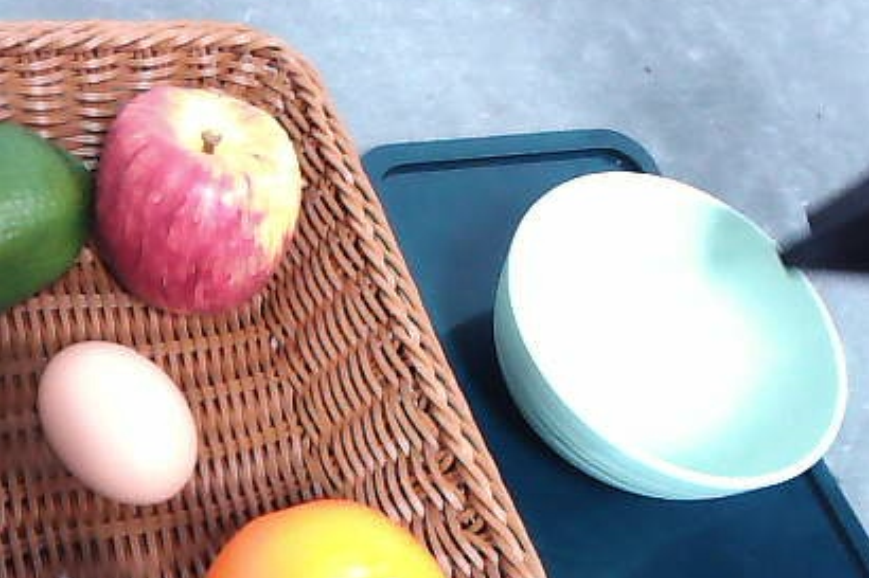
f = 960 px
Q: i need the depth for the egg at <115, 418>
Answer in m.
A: 0.292 m or so.
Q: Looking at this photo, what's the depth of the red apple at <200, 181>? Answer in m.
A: Somewhere near 0.308 m.
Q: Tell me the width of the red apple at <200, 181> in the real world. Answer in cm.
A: Approximately 6.8 cm.
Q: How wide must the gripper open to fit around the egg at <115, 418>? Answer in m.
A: 0.041 m, roughly.
